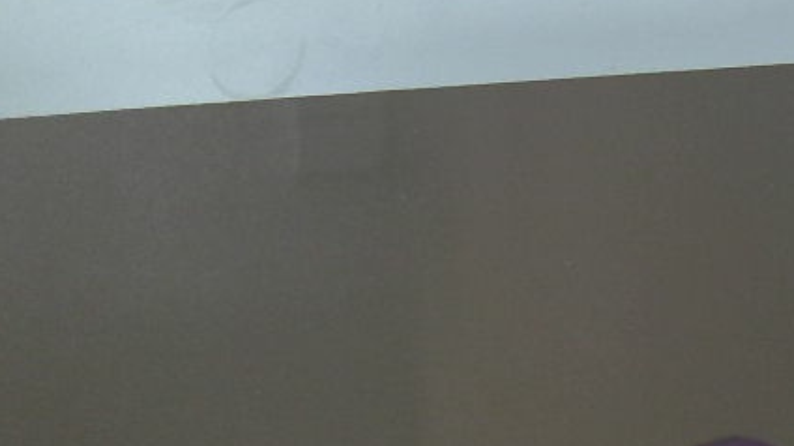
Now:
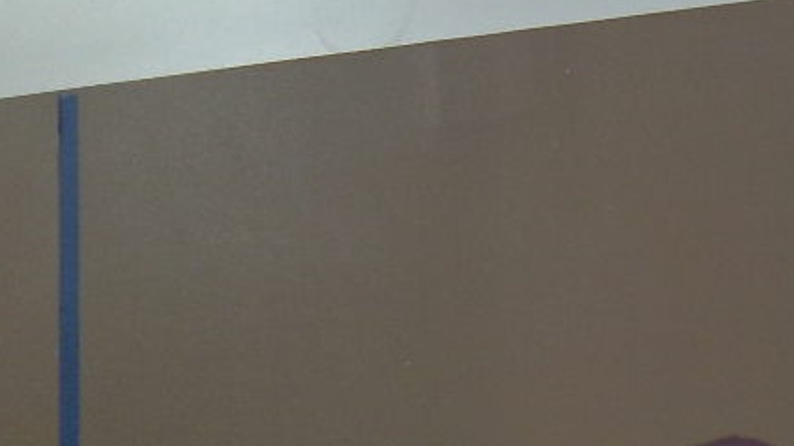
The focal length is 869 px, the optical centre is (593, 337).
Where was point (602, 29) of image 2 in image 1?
[450, 94]
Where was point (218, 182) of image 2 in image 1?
[92, 215]
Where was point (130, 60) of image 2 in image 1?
[30, 90]
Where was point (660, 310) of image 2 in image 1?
[490, 351]
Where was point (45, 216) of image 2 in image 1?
out of view
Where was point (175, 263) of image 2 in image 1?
[47, 289]
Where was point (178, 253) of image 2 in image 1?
[51, 280]
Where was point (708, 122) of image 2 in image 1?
[540, 183]
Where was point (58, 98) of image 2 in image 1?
out of view
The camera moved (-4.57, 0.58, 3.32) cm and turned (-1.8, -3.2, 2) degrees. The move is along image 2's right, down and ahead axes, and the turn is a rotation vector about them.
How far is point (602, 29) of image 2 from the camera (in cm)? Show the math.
In image 1: (450, 94)
Lens distortion: small
Without the rotation = (450, 94) rotated by (1.8, 3.2, -2) degrees = (490, 71)
Disparity in x = 490 - 602 = -112 px
Pixels from centre = 490 - 593 = -103 px
Depth = (focal length * move right - pixels from centre * move ahead) / disparity = (869 * (-4.57) - (-103) * 3.32) / (-112) = (-3971.33 - (-341.96)) / (-112) = -3629.37 / (-112) = 32.4 cm
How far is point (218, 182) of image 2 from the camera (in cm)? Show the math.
In image 1: (92, 215)
Lens distortion: small
Without the rotation = (92, 215) rotated by (1.8, 3.2, -2) degrees = (148, 207)
Disparity in x = 148 - 218 = -70 px
Pixels from centre = 148 - 593 = -445 px
Depth = (focal length * move right - pixels from centre * move ahead) / disparity = (869 * (-4.57) - (-445) * 3.32) / (-70) = (-3971.33 - (-1477.4)) / (-70) = -2493.93 / (-70) = 35.6 cm
